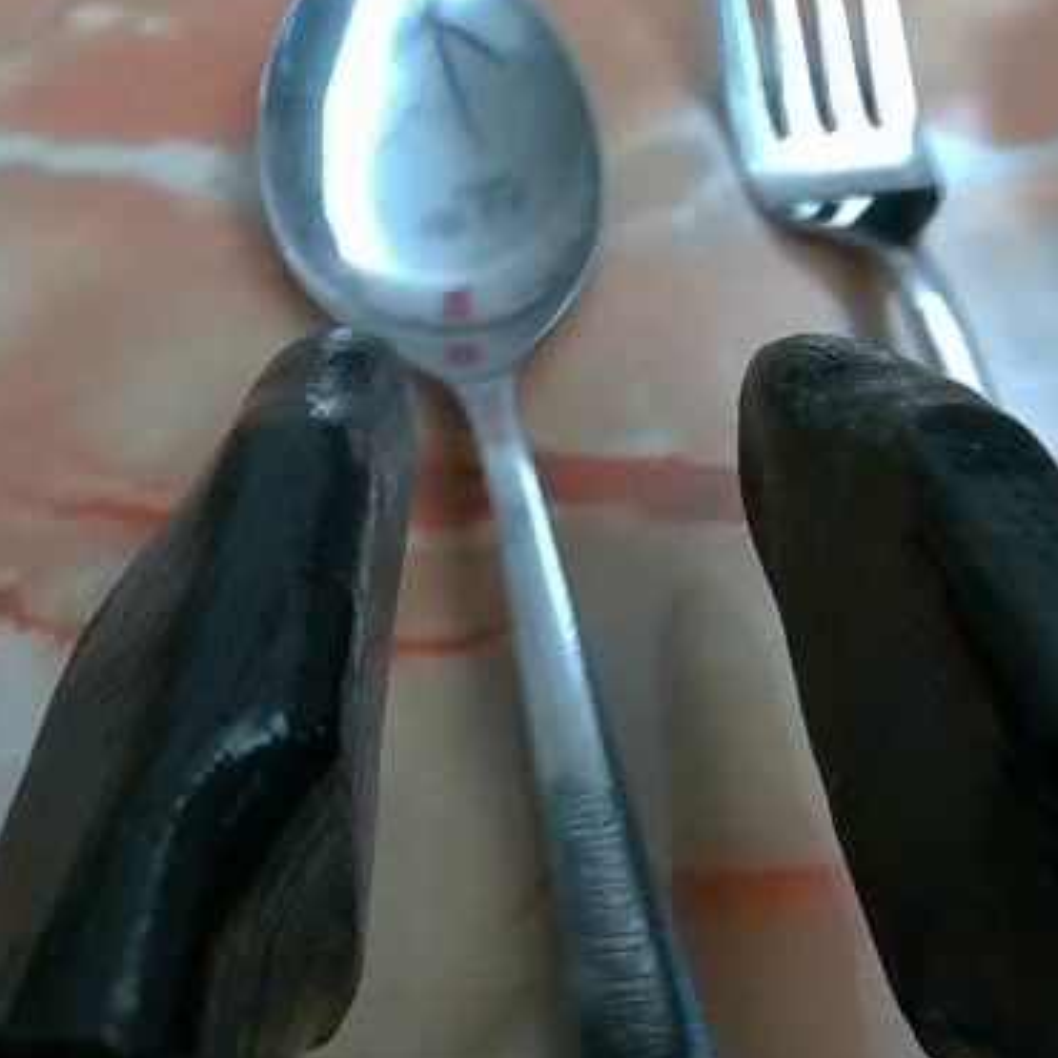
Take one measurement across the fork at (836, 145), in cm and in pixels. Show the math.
True size ~ 2.2 cm
Edges: (741, 167), (917, 127)
Apparent size = sqrt((917 - 741)**2 + (167 - 127)**2) = 180 px
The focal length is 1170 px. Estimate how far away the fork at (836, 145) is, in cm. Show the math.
Depth = focal length * true size / apparent size = 1170 * 2.2 / 180 = 14.3 cm
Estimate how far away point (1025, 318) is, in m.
0.13
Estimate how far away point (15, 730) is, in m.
0.11
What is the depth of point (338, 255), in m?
0.13
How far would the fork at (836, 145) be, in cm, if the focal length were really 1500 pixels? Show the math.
Depth = focal length * true size / apparent size = 1500 * 2.2 / 180 = 18.3 cm
